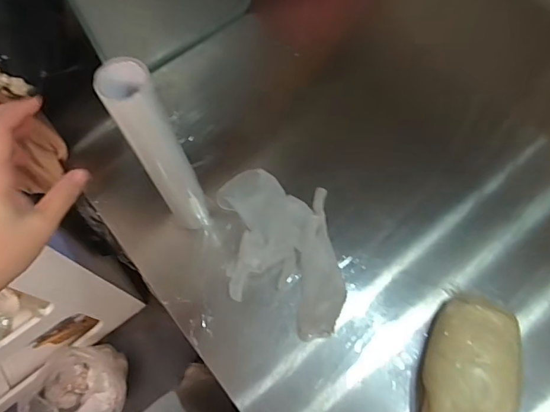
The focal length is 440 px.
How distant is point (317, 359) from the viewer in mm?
1576

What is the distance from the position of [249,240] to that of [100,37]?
42.4 centimetres

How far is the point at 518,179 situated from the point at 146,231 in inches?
45.53

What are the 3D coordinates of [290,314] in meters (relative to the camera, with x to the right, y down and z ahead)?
(0.021, 0.146, 0.594)

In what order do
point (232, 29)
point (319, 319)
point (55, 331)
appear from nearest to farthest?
point (319, 319), point (232, 29), point (55, 331)

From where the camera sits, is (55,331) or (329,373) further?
(329,373)

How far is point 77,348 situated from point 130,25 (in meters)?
0.978

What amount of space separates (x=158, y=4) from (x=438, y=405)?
71.7cm

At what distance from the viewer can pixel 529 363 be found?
4.722 feet

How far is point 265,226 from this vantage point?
62.3 centimetres

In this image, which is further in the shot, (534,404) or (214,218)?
(534,404)

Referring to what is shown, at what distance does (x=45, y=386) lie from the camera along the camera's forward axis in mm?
1253

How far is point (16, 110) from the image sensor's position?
0.317 metres

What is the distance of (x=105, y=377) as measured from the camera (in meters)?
1.253

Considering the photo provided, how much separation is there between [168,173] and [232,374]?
27.7 centimetres

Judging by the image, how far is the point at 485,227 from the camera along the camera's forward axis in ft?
5.246

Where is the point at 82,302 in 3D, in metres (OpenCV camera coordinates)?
(-0.545, 0.272, 1.224)

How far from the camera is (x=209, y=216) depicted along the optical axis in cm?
65.6

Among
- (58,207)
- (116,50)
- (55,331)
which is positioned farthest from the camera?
(55,331)

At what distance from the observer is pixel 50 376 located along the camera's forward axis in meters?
1.257

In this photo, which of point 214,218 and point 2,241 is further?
point 214,218

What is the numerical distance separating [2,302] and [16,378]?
51.8 centimetres

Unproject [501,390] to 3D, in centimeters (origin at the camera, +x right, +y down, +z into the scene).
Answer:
(25.4, 20.8, 50.7)
